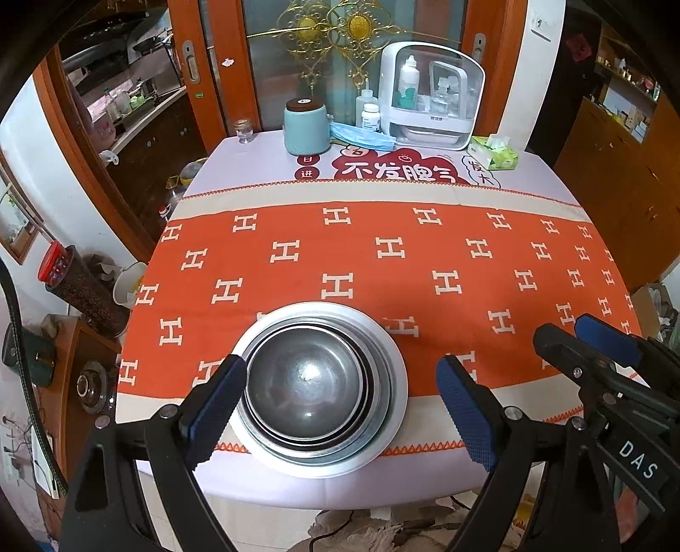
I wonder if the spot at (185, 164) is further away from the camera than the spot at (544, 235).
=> yes
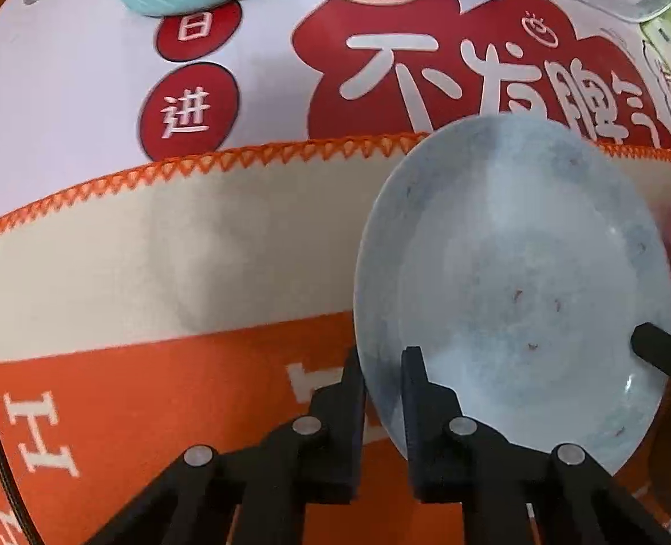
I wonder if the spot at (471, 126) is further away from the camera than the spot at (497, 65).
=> no
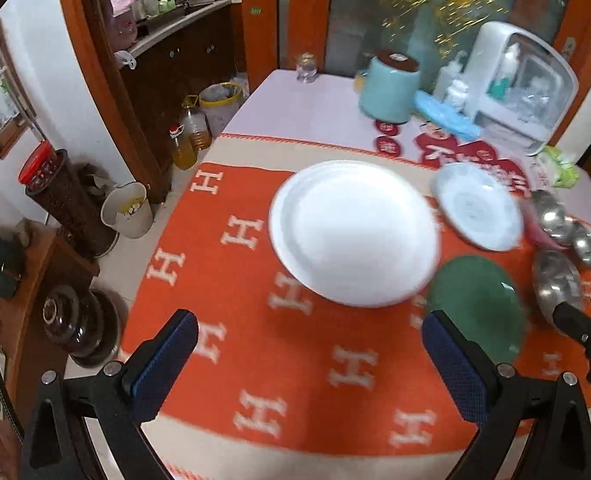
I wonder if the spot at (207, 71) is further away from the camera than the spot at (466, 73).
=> yes
